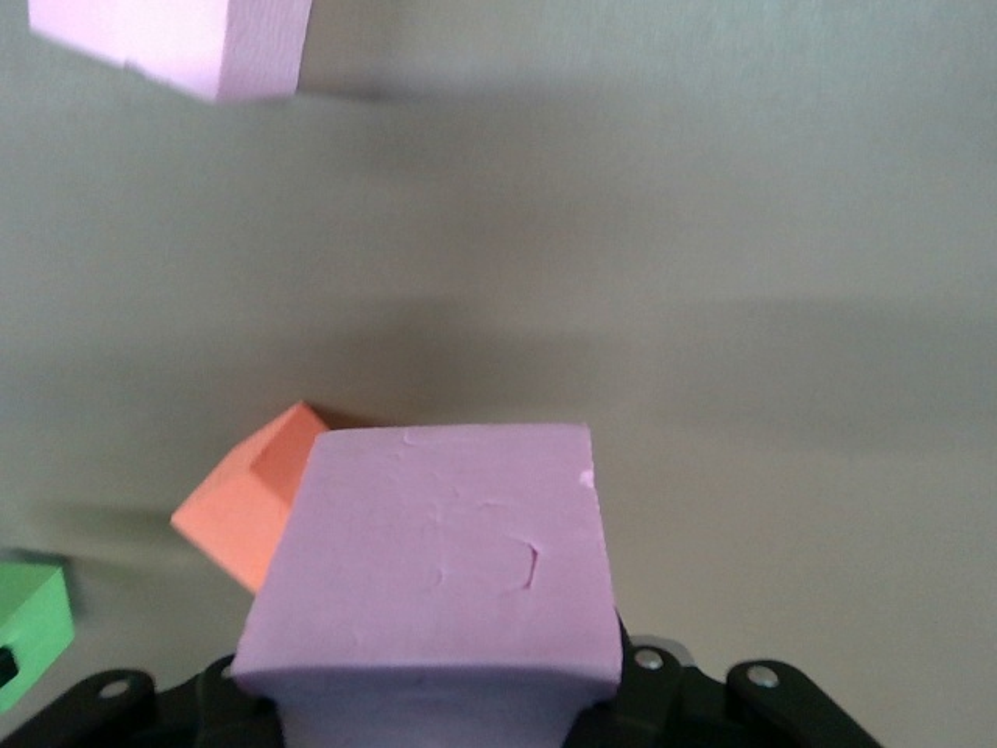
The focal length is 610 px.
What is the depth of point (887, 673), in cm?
35.6
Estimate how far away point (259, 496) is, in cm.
27.0
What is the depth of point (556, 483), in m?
0.12
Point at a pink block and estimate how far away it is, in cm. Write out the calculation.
Location: (433, 608)
Edges: (264, 585), (611, 585)
Size in pixels = 611 − 264 = 347 px
Real size ≈ 6.1 cm
Depth = focal length × real size / size in pixels = 610 × 6.1 / 347 = 10.7 cm
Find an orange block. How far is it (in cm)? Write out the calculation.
Location: (234, 518)
Edges: (211, 557), (323, 423)
Size in pixels = √((323 − 211)² + (557 − 423)²) = 175 px
Real size ≈ 8.3 cm
Depth = focal length × real size / size in pixels = 610 × 8.3 / 175 = 28.9 cm
